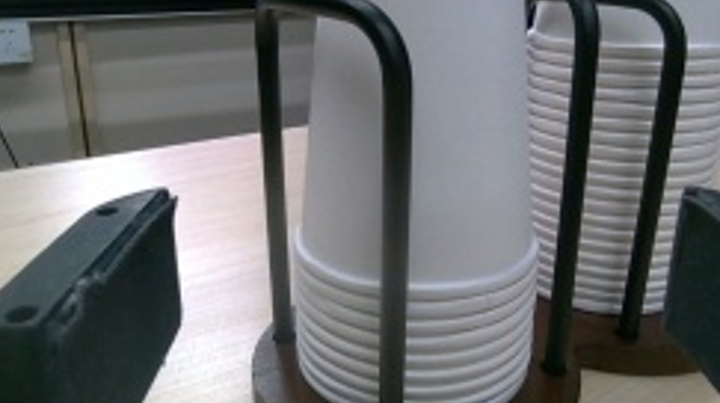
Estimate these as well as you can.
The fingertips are 9.3 cm off the table.
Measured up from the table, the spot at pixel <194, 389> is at 0.0 cm.
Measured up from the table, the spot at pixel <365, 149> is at 9.2 cm.
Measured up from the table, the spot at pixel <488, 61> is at 11.4 cm.
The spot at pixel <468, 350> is 3.6 cm above the table.
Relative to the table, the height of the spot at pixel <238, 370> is 0.0 cm.
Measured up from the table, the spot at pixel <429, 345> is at 3.9 cm.
